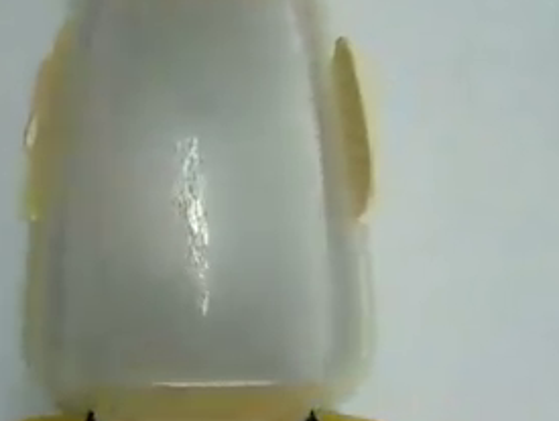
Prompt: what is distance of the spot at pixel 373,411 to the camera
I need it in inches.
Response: 5.3 inches

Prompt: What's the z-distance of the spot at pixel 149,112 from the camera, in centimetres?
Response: 14.7 centimetres

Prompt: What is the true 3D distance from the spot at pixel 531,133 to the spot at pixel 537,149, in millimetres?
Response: 9 millimetres

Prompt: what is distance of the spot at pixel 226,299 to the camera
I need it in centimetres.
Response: 13.3 centimetres

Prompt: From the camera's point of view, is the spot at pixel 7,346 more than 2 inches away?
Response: yes

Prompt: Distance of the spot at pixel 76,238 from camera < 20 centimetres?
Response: yes

